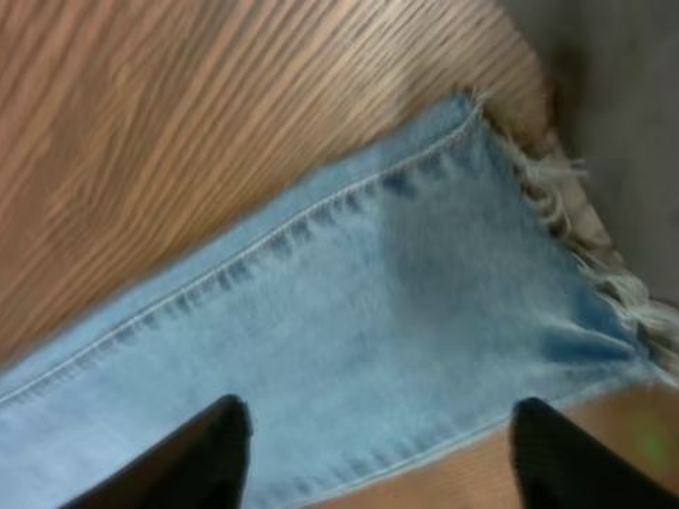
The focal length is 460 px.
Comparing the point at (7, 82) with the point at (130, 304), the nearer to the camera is the point at (7, 82).
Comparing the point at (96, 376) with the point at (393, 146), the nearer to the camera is the point at (393, 146).
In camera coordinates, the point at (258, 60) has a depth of 15 cm.
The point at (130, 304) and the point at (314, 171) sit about 13 cm from each other.
